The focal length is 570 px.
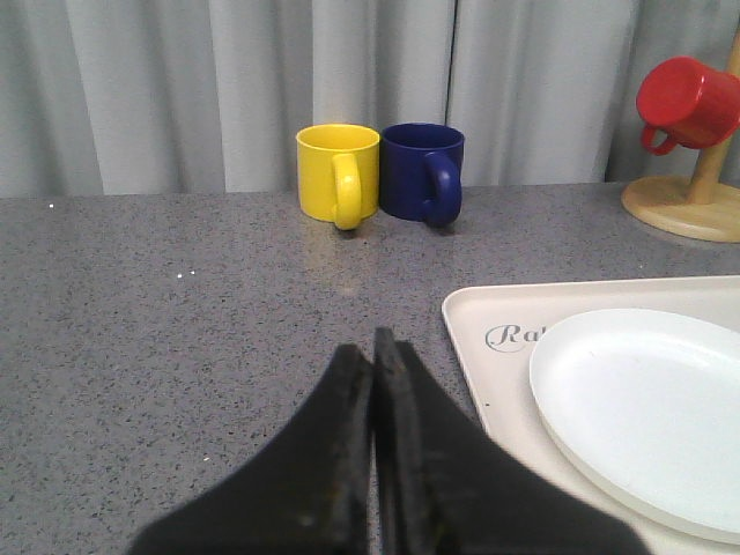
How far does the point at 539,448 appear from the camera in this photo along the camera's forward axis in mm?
338

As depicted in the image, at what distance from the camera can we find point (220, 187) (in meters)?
0.685

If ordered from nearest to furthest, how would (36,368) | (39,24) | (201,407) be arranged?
(201,407), (36,368), (39,24)

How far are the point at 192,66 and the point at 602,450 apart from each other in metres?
0.537

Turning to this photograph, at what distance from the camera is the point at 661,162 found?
704mm

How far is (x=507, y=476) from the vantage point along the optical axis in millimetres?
70

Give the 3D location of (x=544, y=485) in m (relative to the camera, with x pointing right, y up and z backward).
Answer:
(0.021, -0.028, -0.068)

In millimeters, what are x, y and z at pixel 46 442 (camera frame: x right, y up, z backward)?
(-191, -113, -338)

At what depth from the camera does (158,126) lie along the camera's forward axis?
0.632 metres

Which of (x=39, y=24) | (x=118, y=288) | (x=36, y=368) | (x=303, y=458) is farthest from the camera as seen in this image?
(x=39, y=24)

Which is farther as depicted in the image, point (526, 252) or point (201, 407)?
point (526, 252)

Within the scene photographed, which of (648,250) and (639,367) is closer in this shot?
(639,367)

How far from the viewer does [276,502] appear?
6.4 centimetres

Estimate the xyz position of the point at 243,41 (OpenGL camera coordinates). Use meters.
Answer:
(-0.132, 0.217, -0.587)

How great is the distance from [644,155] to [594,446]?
47.9 centimetres

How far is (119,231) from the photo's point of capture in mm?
576

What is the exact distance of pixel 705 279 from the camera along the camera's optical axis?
0.486m

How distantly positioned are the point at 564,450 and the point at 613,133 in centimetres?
47.2

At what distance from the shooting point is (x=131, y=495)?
1.005 ft

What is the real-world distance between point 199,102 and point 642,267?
489 mm

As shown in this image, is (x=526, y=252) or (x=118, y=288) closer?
(x=118, y=288)

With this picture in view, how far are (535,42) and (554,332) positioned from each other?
36.0 centimetres

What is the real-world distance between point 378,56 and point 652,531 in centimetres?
50.2
